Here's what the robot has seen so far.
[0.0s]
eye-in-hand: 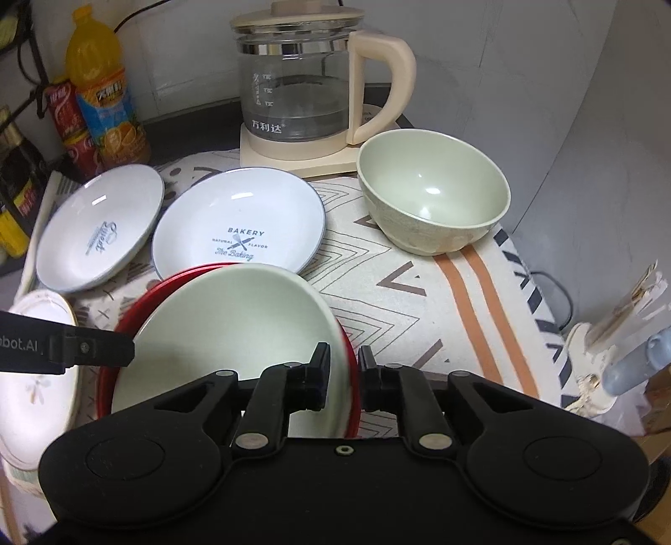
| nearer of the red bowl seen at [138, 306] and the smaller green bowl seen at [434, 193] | red bowl |
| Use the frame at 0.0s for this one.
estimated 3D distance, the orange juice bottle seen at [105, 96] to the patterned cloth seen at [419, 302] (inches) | 18.4 |
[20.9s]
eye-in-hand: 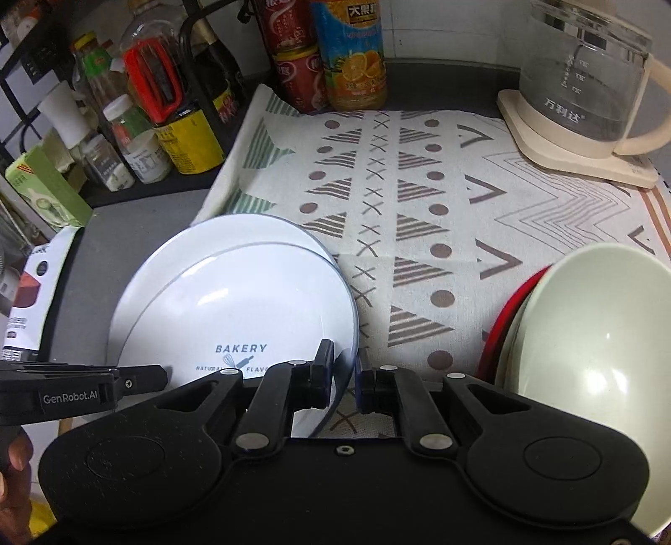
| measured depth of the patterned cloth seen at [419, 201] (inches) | 11.2 |
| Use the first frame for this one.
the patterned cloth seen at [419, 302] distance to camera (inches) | 11.0 |
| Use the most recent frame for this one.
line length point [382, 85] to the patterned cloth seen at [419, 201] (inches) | 7.7 |
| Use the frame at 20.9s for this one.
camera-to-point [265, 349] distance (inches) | 7.4 |
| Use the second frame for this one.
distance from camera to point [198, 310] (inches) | 8.4 |
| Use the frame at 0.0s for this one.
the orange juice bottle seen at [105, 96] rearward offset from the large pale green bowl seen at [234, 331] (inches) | 3.2 |
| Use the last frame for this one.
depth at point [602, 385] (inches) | 6.2 |
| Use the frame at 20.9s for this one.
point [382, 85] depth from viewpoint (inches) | 14.0 |
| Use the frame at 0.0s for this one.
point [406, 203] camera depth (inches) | 13.6 |
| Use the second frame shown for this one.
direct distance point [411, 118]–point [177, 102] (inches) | 11.0 |
